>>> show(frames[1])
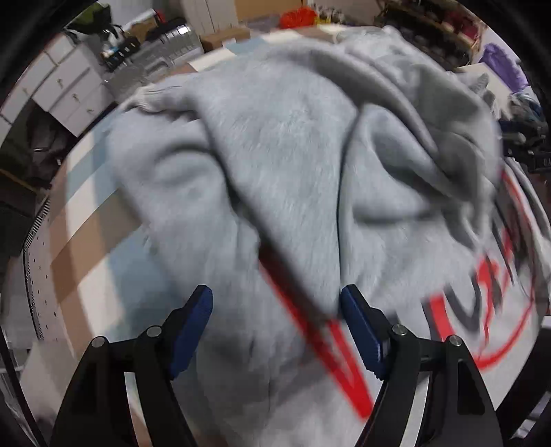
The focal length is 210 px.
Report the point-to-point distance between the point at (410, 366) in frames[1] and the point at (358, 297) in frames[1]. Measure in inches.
They're about 1.8 inches apart.
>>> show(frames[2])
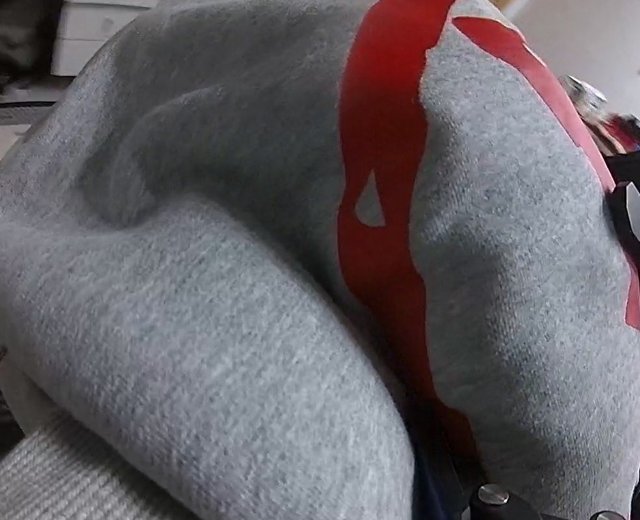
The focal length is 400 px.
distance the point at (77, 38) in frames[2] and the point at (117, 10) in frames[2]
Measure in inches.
roughly 7.4 inches
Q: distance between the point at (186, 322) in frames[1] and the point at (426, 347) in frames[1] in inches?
roughly 4.0 inches
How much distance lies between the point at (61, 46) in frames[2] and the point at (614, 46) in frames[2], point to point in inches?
~98.3 inches
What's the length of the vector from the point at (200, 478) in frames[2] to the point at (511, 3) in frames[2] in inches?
About 111.9 inches apart.
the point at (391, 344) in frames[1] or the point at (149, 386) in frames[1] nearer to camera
The point at (149, 386) in frames[1] is in front.
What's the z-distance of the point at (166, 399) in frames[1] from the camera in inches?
It's 1.6 inches away.
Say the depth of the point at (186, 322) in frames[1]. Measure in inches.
That's 3.0 inches.
